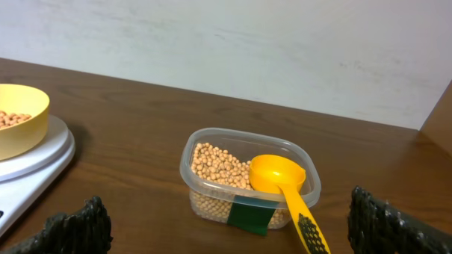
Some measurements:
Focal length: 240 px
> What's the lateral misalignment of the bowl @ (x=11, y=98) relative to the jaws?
27.6 centimeters to the left
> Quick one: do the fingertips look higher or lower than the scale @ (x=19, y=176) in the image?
lower
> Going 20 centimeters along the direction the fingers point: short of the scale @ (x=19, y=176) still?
no
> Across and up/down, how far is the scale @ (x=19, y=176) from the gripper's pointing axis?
22.6 centimeters to the left, then 8.3 centimeters down
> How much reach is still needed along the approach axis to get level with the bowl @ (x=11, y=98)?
22.9 centimeters
